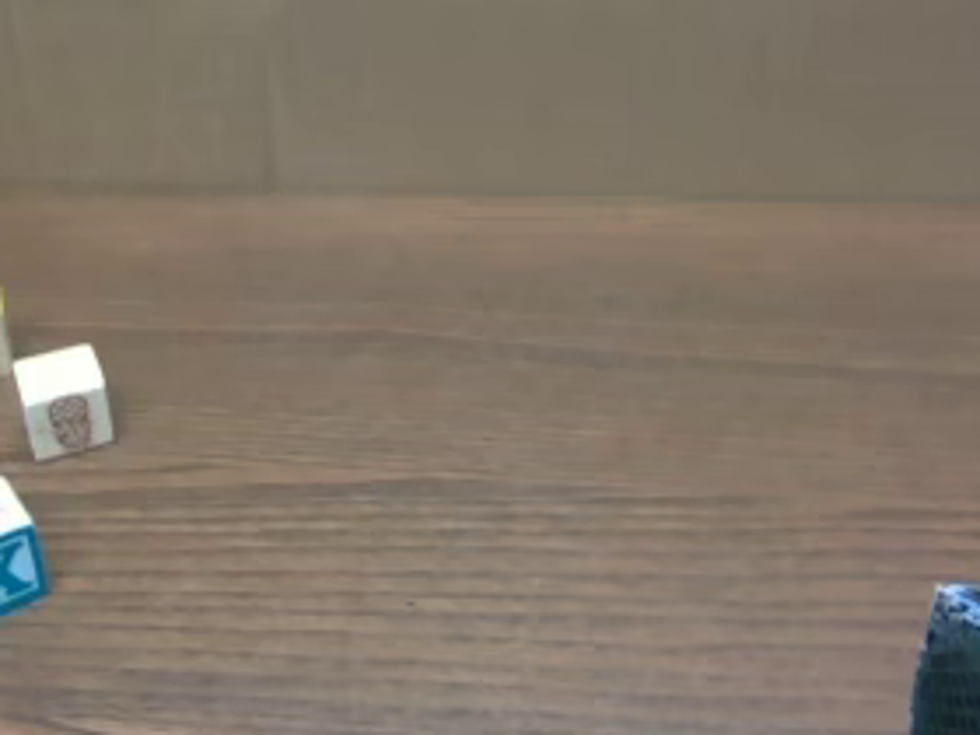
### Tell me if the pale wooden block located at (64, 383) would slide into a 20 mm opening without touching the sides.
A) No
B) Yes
A) No

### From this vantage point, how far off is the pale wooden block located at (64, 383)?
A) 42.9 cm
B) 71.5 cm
A) 42.9 cm

